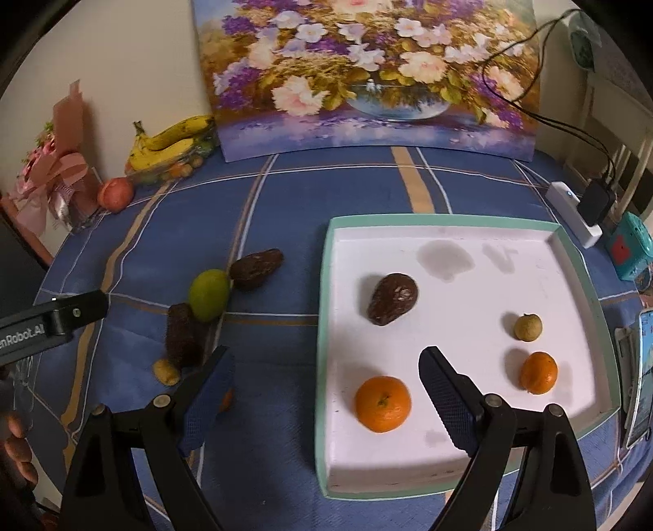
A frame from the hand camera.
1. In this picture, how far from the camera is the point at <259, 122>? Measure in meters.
0.347
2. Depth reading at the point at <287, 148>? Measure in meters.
0.379
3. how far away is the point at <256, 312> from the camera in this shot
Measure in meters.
0.223
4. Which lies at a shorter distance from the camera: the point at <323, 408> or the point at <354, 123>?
point at <323, 408>
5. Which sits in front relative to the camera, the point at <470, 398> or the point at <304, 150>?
point at <470, 398>
